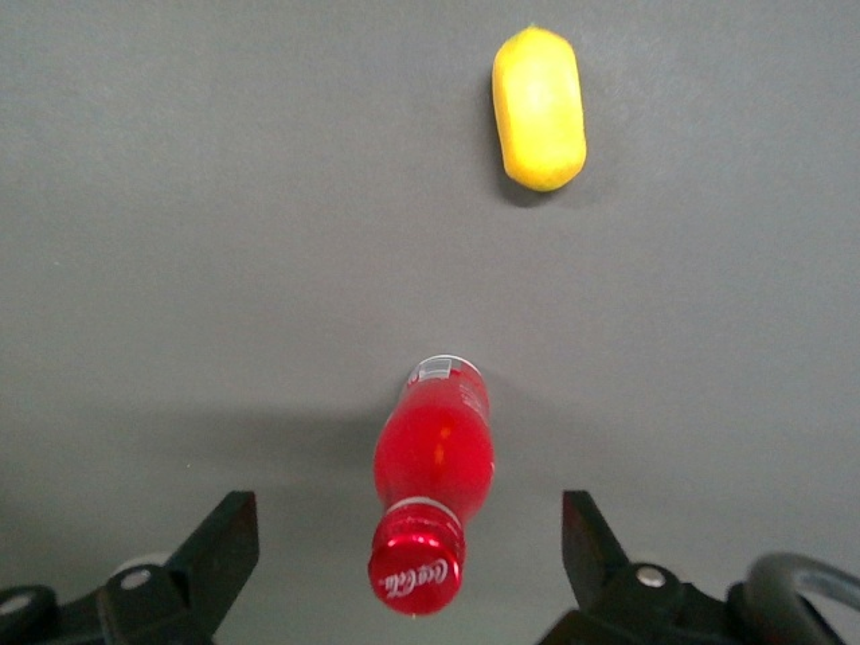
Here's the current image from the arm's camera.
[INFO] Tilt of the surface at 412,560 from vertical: 75°
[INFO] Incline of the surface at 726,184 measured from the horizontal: 0°
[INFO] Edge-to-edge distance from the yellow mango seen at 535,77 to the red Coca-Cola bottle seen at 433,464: 4.1 inches
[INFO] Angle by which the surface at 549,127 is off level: 10°
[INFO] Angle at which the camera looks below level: 82°
